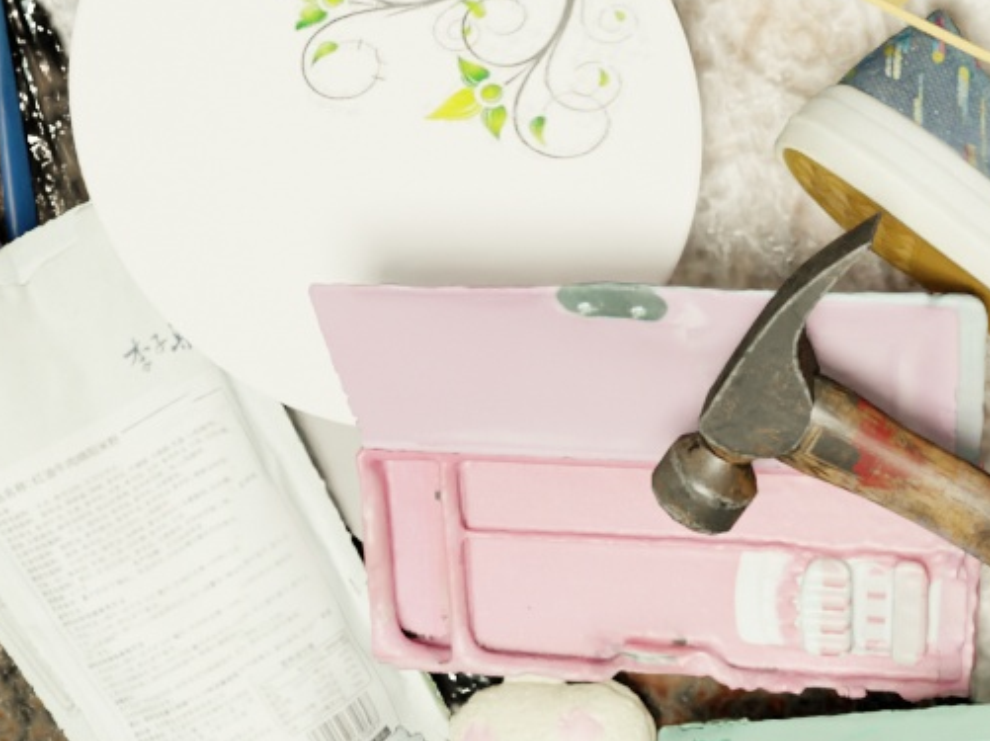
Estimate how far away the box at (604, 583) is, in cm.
65.4
